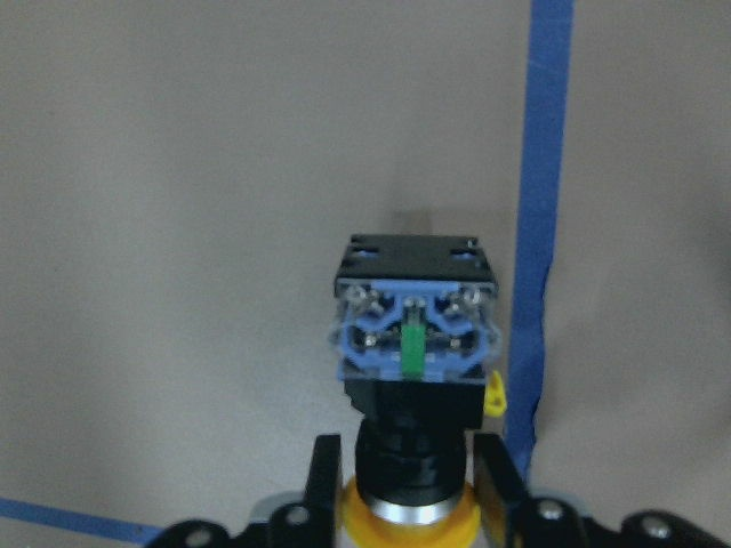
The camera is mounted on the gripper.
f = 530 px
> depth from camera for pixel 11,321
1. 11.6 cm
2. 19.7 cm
2. 19.7 cm
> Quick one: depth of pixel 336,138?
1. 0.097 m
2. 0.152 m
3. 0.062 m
2. 0.152 m
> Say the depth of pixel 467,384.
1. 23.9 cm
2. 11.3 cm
2. 11.3 cm
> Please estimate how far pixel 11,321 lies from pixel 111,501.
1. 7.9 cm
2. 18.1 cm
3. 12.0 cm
1. 7.9 cm
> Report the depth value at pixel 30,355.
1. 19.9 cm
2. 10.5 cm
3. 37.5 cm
1. 19.9 cm
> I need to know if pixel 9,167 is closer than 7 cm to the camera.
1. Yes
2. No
2. No
